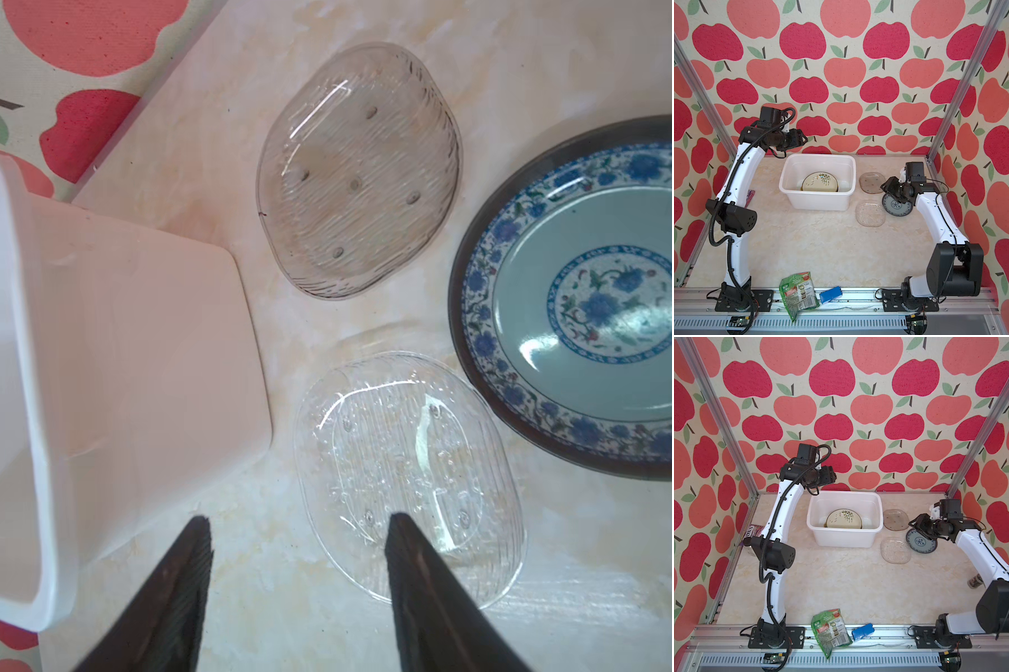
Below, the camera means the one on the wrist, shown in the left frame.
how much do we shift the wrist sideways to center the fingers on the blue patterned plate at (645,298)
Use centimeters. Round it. Seen from the wrist camera, the blue patterned plate at (645,298) is offset from the fingertips by 17 cm right.
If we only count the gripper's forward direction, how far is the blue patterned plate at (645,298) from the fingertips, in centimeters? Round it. In the pointing direction, the distance still to close between the jaws and the blue patterned plate at (645,298) is 10 cm.
